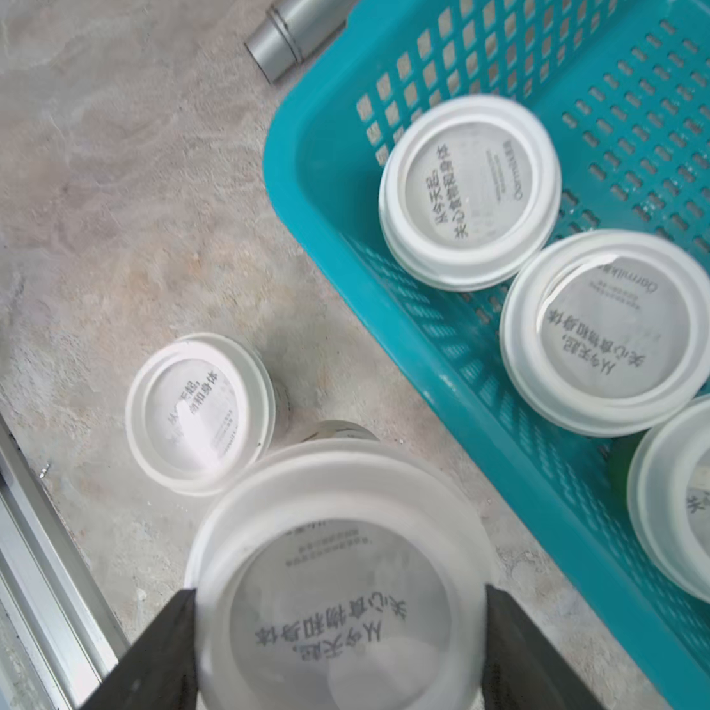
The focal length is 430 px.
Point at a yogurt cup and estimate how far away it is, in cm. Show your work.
Pixel: (469, 192)
Opposite edges: (407, 130), (531, 254)
Apparent span = √((531 − 407)² + (254 − 130)²) = 175 px
Real span ≈ 6.9 cm
Distance = focal length × real span ÷ apparent span = 430 × 6.9 ÷ 175 = 17.0 cm
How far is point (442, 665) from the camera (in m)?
0.082
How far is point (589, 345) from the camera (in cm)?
16.4
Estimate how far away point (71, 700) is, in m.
0.286
